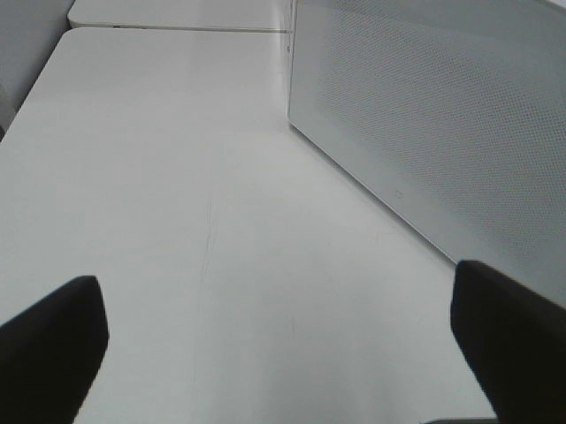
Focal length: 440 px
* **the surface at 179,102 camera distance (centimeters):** 60.4
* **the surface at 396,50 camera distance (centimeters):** 37.2
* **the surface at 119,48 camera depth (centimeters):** 69.1
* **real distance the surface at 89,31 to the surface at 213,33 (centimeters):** 20.2
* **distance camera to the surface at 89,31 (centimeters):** 72.4
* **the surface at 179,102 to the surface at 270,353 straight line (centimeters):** 37.3
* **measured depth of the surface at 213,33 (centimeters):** 72.7
